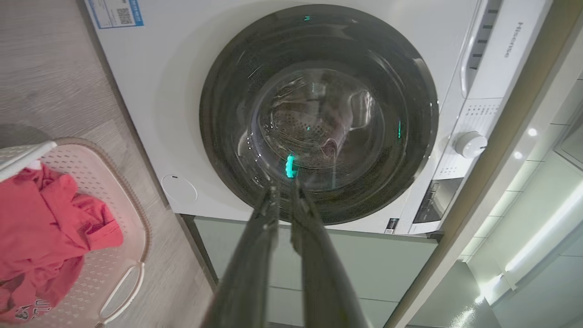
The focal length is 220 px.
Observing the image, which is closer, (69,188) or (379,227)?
(69,188)

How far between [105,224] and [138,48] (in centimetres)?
35.4

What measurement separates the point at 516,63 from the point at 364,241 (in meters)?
0.553

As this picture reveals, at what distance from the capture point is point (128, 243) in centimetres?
44.4

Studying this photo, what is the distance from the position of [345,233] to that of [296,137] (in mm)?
354

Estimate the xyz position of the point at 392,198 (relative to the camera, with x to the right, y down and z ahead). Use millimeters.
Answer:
(235, 93, 508)

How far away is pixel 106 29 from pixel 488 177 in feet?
2.975

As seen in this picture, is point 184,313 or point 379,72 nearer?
point 379,72

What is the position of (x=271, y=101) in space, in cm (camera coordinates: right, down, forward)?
(-4.1, -12.1, 47.9)

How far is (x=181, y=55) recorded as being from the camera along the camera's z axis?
431mm

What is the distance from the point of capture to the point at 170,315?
0.780 m

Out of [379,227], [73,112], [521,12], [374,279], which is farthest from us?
[374,279]

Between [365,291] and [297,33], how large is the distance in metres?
0.927

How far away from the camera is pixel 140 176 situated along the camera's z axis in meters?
0.614

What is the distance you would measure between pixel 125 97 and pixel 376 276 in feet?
3.077

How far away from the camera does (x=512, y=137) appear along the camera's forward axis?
1.510 feet

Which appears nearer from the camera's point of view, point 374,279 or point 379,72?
point 379,72

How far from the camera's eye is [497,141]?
0.484 m

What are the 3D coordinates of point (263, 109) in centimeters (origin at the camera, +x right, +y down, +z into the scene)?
(-6.0, -10.6, 48.5)

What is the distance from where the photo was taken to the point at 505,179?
50.4 centimetres

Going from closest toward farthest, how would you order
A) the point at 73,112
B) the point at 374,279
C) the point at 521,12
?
the point at 521,12
the point at 73,112
the point at 374,279

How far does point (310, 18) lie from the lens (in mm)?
342

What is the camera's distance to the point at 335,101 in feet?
1.486
